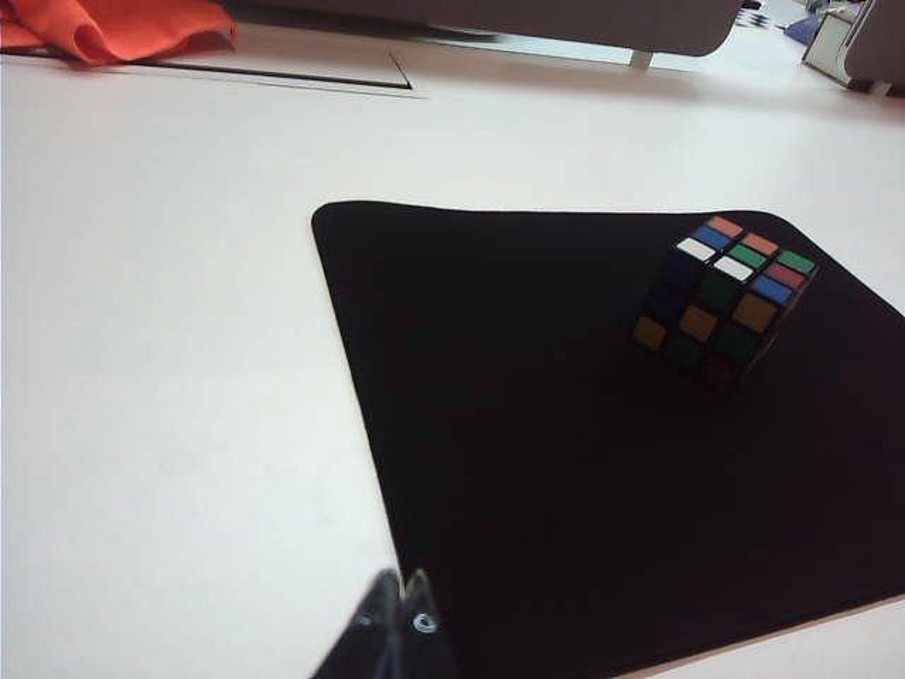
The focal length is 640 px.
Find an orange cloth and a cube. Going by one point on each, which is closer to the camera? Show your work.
Orange cloth: pixel (105, 31), depth ≈ 48.2 cm
Cube: pixel (724, 290), depth ≈ 29.7 cm
Depths: 29.7 < 48.2
Closer: cube
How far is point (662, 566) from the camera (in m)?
0.236
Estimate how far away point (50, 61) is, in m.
0.466
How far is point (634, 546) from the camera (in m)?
0.240
